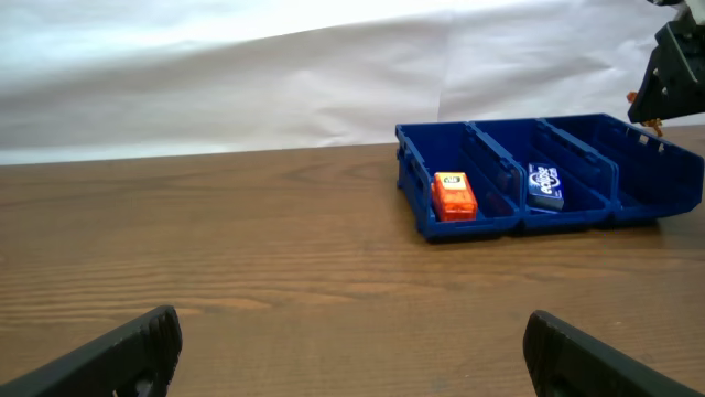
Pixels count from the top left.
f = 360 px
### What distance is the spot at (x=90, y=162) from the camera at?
602 mm.

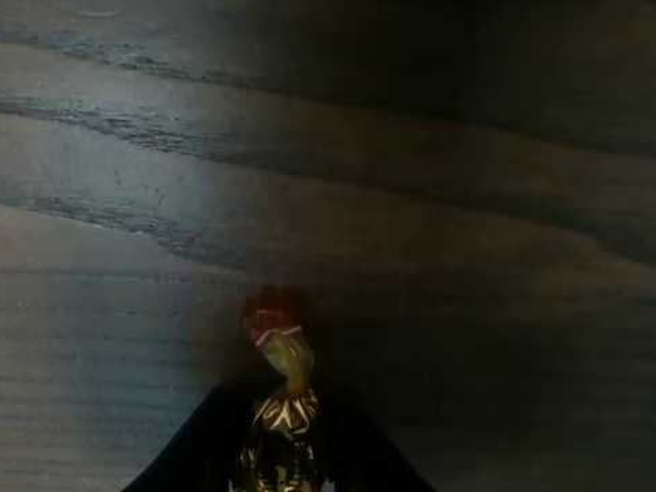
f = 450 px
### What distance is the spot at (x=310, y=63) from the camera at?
81 mm.

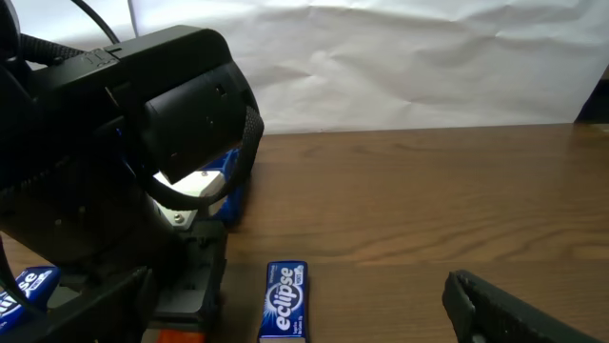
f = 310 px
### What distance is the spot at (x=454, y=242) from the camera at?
342 mm.

